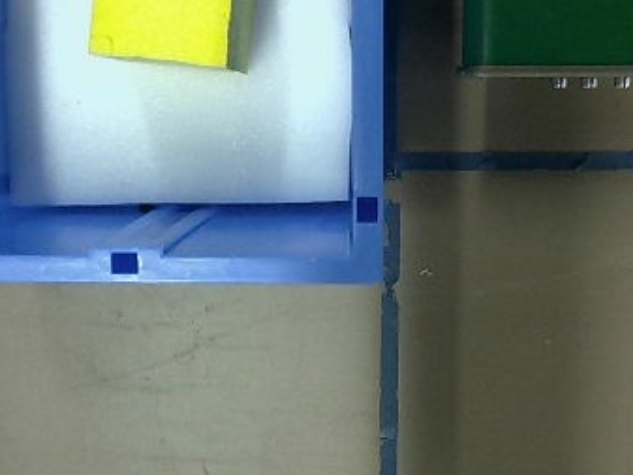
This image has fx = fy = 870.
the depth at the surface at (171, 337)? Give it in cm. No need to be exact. 49 centimeters
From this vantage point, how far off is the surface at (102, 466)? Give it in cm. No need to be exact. 51 centimeters
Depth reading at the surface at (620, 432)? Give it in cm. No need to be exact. 48 centimeters
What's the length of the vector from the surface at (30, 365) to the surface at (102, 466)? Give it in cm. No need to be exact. 7 centimeters
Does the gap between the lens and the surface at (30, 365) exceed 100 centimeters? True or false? false
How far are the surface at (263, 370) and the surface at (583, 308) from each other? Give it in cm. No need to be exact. 18 centimeters
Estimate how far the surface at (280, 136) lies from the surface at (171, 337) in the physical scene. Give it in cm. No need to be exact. 14 centimeters
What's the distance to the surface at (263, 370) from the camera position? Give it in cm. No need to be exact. 49 centimeters
